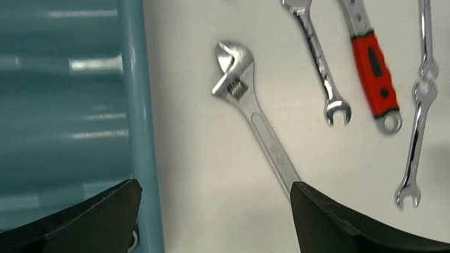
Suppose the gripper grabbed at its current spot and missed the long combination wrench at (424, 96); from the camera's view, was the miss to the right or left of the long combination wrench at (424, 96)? left
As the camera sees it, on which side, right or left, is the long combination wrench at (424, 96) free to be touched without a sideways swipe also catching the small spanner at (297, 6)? right
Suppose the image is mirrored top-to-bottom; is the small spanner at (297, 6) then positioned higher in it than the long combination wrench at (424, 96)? no
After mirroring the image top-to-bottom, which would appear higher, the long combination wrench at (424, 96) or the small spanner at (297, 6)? the long combination wrench
